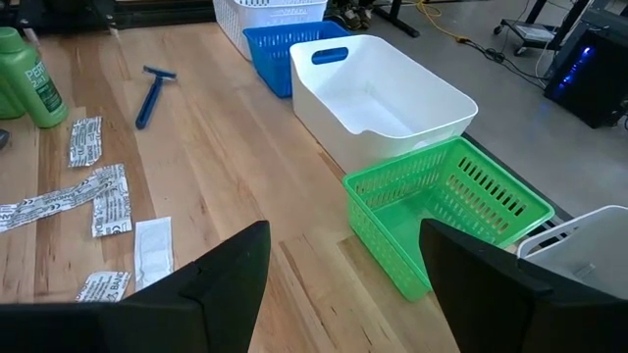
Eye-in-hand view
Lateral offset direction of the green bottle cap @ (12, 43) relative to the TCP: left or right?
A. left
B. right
A
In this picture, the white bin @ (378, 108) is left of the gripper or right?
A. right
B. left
A
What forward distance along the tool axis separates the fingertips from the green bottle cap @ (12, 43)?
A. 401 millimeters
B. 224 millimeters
B
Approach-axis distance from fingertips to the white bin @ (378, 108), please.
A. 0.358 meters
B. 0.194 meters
A
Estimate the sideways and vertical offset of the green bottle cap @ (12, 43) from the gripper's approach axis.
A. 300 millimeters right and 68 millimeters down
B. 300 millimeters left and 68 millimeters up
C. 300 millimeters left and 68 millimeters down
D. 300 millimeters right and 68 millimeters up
B
